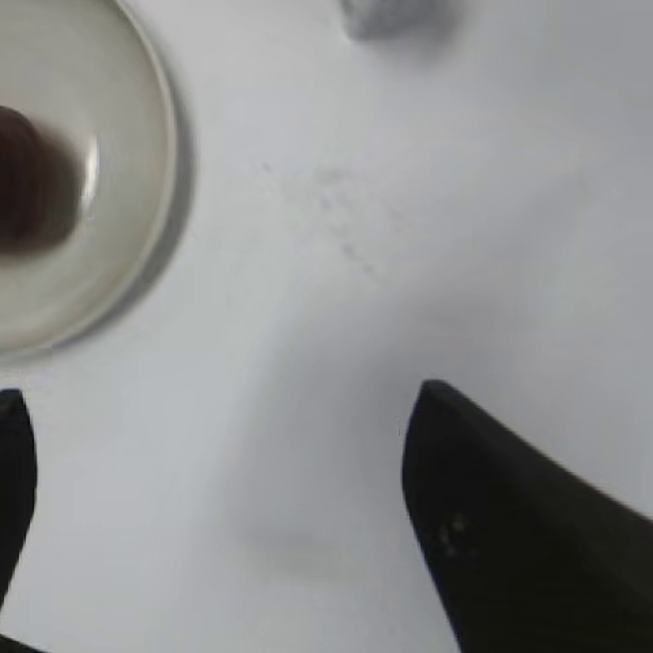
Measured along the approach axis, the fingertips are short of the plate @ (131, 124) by 23.6cm.
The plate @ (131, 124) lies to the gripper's left.
